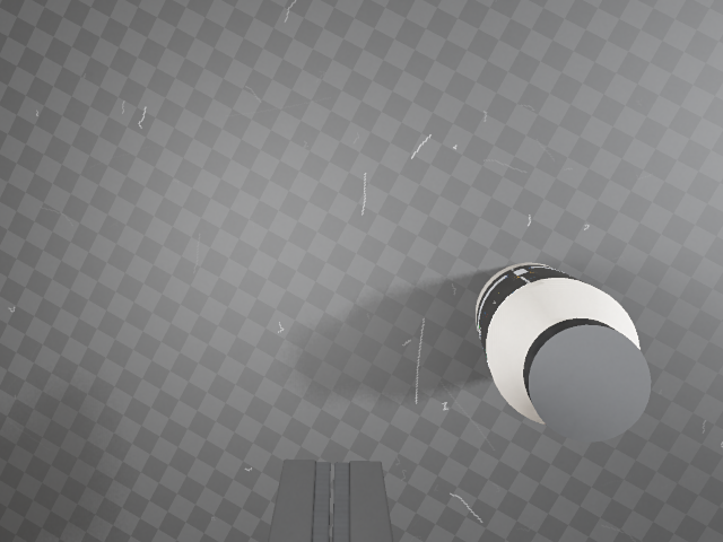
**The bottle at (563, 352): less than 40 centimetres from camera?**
yes

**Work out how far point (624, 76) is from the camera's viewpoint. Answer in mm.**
around 323 millimetres

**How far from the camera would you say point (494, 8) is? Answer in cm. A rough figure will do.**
around 33 centimetres

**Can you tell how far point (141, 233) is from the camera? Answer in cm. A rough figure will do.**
around 35 centimetres

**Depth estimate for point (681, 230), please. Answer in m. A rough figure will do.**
around 0.32 metres

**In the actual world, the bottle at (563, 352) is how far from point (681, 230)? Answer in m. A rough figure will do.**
around 0.15 metres

